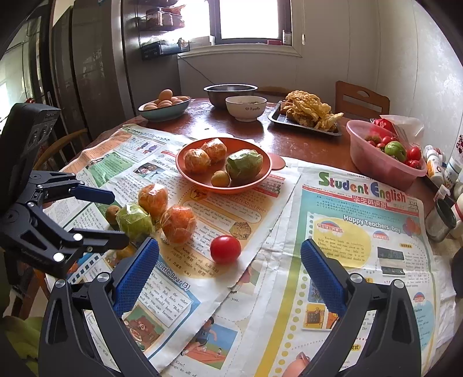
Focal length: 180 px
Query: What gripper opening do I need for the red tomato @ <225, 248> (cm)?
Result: 3.0 centimetres.
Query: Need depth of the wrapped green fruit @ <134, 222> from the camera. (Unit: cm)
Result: 16.5 centimetres.
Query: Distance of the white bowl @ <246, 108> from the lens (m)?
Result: 0.411 metres.
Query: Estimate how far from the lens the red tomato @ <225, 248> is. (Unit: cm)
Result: 15.8 centimetres.
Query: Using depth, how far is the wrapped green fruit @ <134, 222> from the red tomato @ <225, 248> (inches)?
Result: 3.8 inches.
